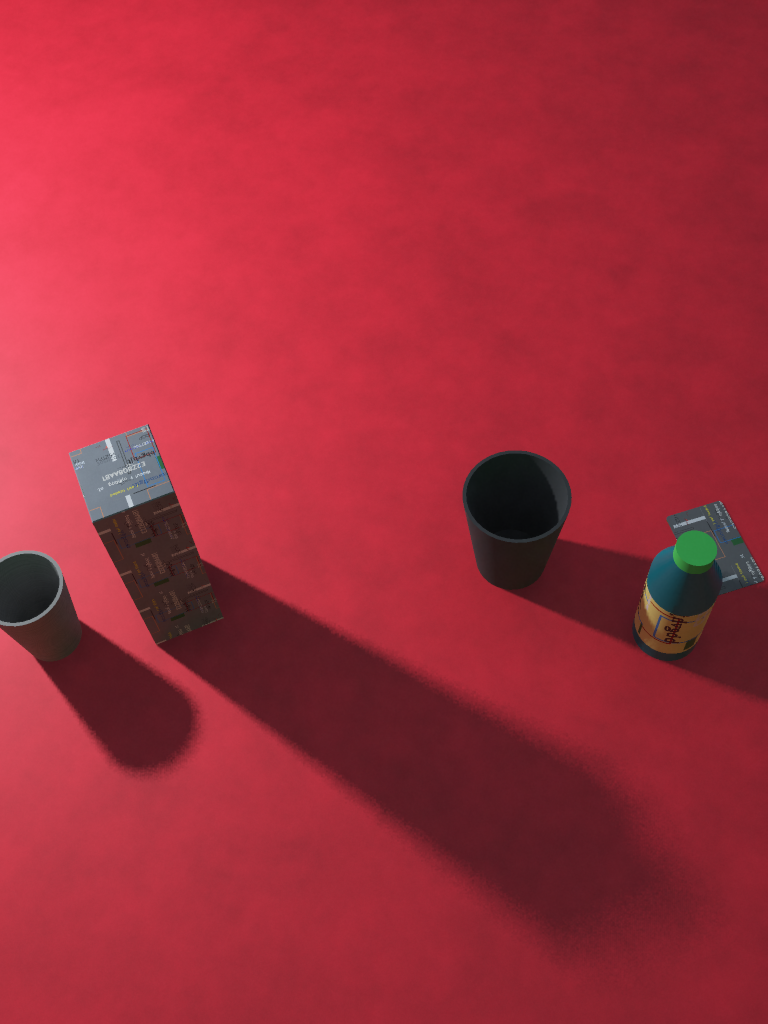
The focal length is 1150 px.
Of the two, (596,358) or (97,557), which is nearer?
(97,557)

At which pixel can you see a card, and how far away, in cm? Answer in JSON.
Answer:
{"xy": [727, 542], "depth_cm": 101.2}

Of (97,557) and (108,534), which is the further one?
(97,557)

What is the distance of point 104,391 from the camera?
1.133m

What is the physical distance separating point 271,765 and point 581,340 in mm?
515

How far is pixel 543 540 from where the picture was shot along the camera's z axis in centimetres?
90.9

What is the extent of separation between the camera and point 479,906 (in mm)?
864

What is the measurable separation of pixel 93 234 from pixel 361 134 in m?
0.322

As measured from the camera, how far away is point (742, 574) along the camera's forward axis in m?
0.996

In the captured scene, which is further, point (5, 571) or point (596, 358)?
point (596, 358)

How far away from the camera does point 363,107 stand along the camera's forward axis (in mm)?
1329

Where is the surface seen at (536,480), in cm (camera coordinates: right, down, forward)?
(12.8, -2.6, 96.4)

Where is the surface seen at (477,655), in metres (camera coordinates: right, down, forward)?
(0.079, 0.121, 0.970)

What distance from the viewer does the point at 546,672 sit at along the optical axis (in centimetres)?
95.9

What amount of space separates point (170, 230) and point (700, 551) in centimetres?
69.4

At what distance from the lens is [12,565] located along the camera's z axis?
3.091 feet

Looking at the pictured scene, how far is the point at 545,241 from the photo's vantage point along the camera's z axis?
3.962 feet

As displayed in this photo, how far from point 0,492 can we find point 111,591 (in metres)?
0.159

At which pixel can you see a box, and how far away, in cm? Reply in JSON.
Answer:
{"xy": [146, 532], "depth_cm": 84.7}
